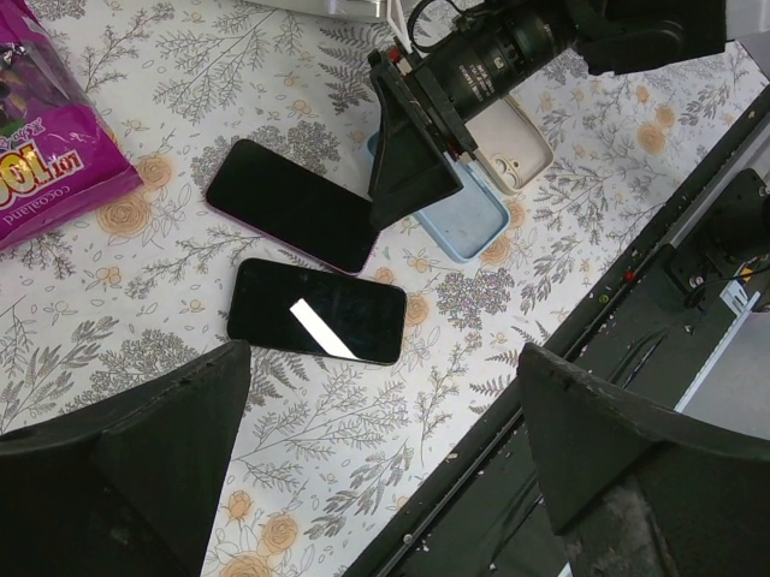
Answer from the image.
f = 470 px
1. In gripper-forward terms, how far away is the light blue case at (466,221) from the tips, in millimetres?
Still 266 millimeters.
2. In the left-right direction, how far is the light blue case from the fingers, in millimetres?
77 millimeters right, roughly.
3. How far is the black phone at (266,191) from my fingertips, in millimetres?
About 290 millimeters straight-line.
